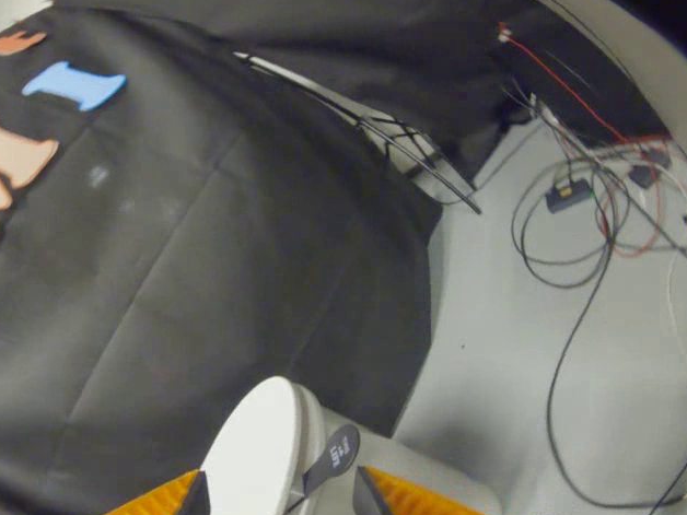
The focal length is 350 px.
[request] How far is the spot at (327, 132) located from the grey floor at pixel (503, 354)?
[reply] approx. 26.2 inches
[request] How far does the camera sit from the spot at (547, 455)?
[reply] approx. 11.7 inches
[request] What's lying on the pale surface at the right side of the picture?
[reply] It's a loose tangle of cables, mostly dark with some red.
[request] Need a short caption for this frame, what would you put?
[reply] Gripper near a white lidded container
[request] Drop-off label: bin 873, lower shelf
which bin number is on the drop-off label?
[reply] The label says bin 873.
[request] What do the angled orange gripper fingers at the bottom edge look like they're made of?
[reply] Probably plastic or rubber
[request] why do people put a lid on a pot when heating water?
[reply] It traps the heat, so the water boils sooner.
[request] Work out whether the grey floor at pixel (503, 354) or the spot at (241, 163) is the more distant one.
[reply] the spot at (241, 163)
